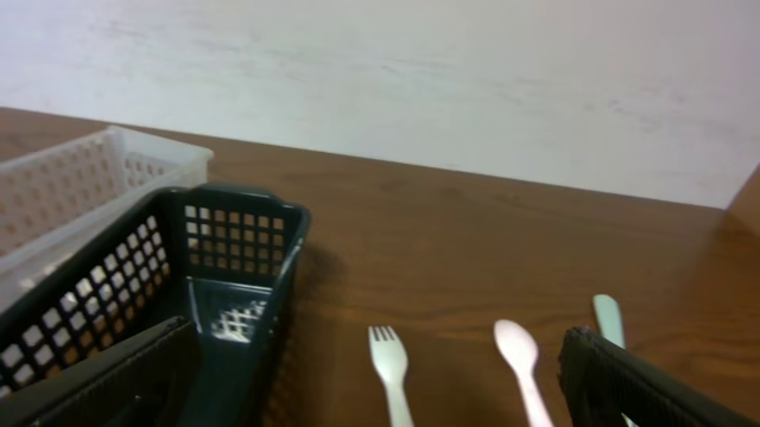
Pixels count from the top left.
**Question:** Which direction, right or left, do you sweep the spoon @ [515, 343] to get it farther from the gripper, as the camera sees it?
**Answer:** right

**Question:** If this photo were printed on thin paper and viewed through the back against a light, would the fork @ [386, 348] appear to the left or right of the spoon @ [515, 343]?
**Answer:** right

